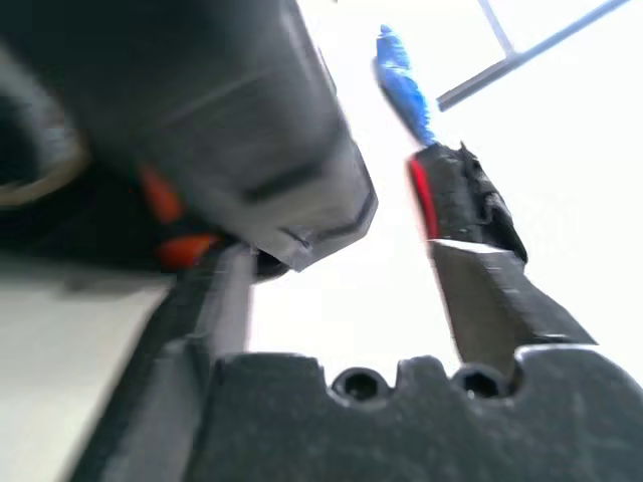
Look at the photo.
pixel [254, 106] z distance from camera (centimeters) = 8.4
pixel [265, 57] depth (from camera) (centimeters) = 7.7
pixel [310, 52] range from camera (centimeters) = 8.5
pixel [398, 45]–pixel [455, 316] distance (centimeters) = 53.5
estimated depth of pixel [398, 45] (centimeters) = 54.3
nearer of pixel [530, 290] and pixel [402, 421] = pixel [402, 421]
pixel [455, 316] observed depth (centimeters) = 9.6
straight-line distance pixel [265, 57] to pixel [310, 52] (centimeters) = 1.3
